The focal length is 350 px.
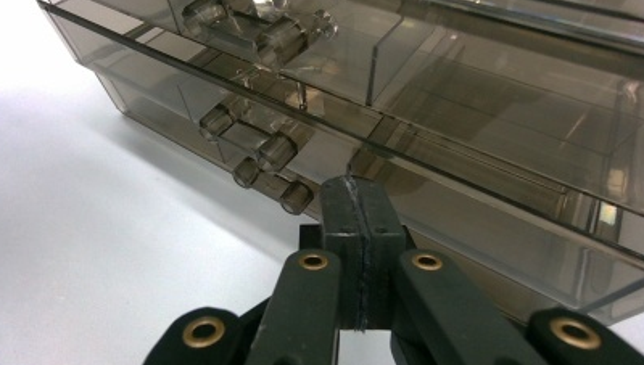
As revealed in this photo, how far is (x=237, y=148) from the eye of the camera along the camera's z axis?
0.148 metres

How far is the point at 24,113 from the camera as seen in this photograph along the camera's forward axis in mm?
203

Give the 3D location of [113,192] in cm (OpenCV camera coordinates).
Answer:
(-10.1, 0.5, 16.8)

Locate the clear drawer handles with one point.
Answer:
[264, 148]

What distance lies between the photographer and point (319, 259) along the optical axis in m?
0.071

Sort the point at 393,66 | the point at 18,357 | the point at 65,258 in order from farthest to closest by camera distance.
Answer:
the point at 65,258
the point at 18,357
the point at 393,66

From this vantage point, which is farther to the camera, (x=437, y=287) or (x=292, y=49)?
(x=292, y=49)

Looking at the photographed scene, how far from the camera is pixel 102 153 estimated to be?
0.183 meters

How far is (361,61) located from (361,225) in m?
0.040

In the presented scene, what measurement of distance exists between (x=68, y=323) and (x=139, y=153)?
86mm

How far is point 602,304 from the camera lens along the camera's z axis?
0.250 ft

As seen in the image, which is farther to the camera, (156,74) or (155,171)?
(155,171)

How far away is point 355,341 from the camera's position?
0.408 ft

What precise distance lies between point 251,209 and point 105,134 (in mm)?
101

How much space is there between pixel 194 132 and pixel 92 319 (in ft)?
0.288

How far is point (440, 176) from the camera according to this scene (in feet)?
0.244

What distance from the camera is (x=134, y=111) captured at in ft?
0.615

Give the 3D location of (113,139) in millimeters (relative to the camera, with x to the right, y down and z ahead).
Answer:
(-114, -24, 189)
